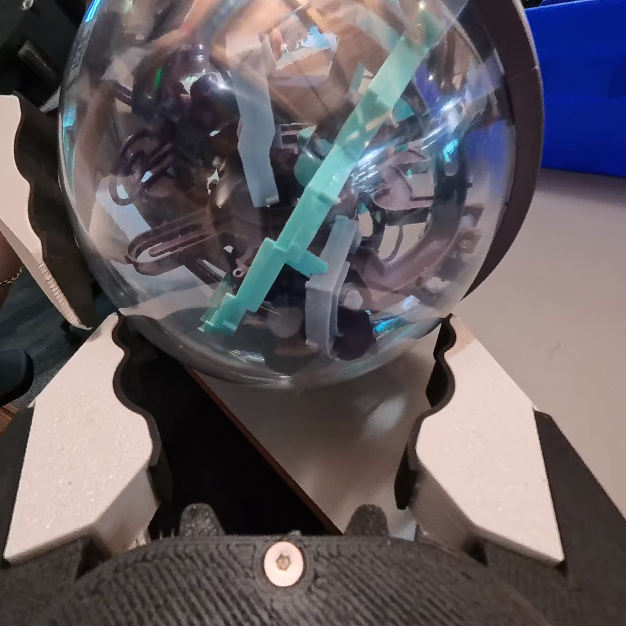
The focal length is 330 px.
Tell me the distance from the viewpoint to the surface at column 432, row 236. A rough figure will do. 9 centimeters
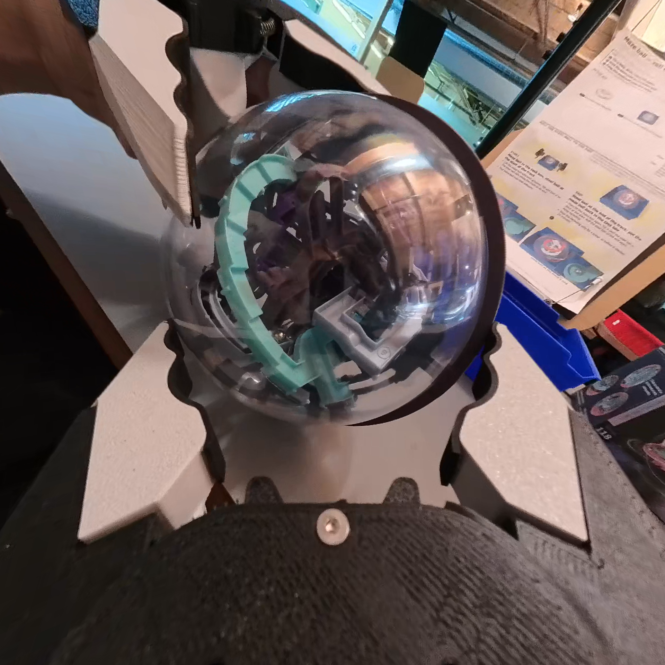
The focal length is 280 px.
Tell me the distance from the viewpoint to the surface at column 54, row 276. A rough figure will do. 21 centimeters
